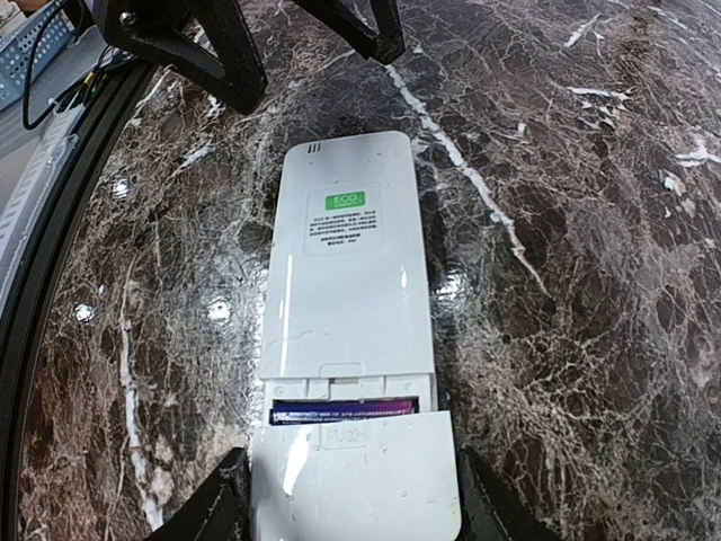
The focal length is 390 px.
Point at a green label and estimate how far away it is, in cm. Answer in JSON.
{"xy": [346, 200], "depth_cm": 14.1}
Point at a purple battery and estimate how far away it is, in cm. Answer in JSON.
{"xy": [344, 410], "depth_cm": 10.7}
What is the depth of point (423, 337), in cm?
11.1
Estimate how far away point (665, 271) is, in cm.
11.9
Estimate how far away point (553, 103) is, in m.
0.173
